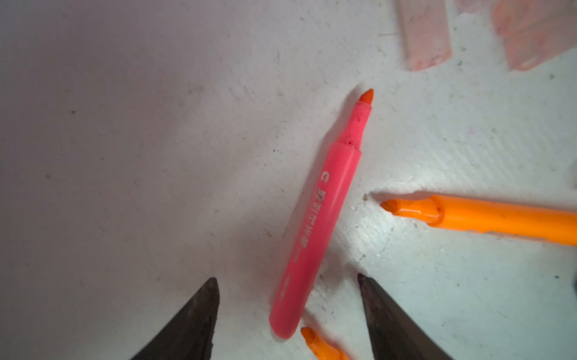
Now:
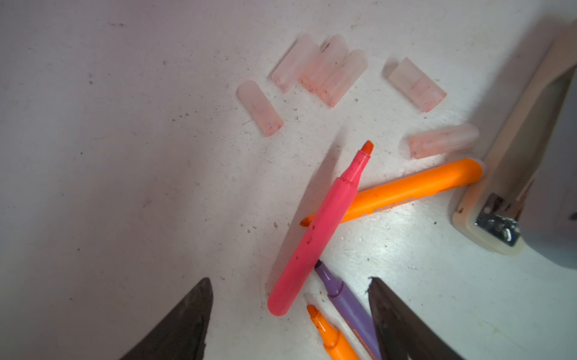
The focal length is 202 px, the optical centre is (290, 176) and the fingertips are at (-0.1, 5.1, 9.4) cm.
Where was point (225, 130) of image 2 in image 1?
[350, 31]
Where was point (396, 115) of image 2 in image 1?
out of view
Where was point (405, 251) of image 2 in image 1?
[504, 293]
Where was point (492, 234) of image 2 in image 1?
out of view
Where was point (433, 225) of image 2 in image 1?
[552, 278]
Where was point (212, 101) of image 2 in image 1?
out of view
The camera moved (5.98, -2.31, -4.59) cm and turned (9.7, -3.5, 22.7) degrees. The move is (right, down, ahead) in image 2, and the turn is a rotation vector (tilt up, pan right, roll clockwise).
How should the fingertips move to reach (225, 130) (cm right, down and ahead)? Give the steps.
Same point in image 1: (350, 31)
Lens distortion: small
Corrected for the turn = (350, 31) rotated by (-9.7, 3.5, -22.7) degrees = (307, 63)
Shift in x = 307 - 225 = 82 px
Pixels from centre = 307 - 290 = 17 px
Depth = (focal length · move right - pixels from centre · move ahead) / shift = (202 · 5.98 - 17 · (-4.59)) / 82 = (1207.96 - (-78.03)) / 82 = 1285.99 / 82 = 15.7 cm
Right of the camera ≈ -5.1 cm
Down from the camera ≈ -3.4 cm
Offset = (right, down, depth) - fingertips = (-5.1, -3.4, 15.7) - (-0.1, 5.1, 9.4) = (-5.0, -8.5, 6.3) cm
Between the fingers? no
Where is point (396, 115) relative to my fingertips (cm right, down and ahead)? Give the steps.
Same point in image 1: out of view, so can't triangulate
Depth by eye ≈ 14.3 cm
Right of the camera ≈ 7.5 cm
Down from the camera ≈ -4.0 cm
Offset = (right, down, depth) - fingertips = (7.5, -4.0, 14.3) - (-0.1, 5.1, 9.4) = (7.6, -9.1, 4.9) cm
Between the fingers? no
